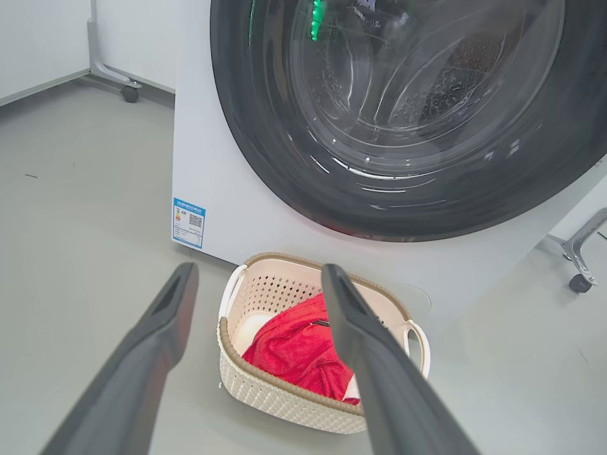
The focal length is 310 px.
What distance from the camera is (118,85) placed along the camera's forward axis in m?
0.973

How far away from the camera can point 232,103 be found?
1.335 ft

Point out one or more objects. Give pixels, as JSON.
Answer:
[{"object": "washing machine", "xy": [239, 215]}, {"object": "basket", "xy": [263, 377]}]

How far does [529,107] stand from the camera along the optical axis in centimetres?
38.1

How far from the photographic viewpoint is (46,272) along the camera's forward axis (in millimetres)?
452

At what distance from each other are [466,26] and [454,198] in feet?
0.654

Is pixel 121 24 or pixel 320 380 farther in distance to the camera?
pixel 121 24

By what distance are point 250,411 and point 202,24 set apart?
0.543 meters

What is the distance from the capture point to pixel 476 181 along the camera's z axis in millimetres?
421

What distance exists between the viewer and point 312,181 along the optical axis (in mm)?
465

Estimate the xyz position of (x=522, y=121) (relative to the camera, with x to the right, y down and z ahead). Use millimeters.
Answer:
(255, -123, 388)

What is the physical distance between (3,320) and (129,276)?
18.9cm

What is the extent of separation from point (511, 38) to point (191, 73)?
1.249 ft

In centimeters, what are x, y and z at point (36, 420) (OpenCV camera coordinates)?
(-33.2, 24.2, 32.5)

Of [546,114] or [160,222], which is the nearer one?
[546,114]

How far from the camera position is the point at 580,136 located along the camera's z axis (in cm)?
35.3

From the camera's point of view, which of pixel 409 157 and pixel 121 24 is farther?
pixel 121 24

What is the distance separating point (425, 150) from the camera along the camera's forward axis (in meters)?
0.444
